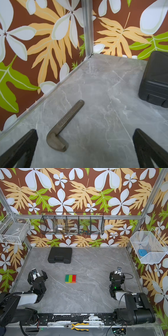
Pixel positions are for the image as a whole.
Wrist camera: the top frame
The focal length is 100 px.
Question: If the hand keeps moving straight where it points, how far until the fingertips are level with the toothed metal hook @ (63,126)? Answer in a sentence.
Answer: In the pointing direction, the distance still to close between the jaws and the toothed metal hook @ (63,126) is 9.1 cm.

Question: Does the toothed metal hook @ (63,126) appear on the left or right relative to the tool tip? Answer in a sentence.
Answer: In the photo, the toothed metal hook @ (63,126) is found to the left of the gripper.

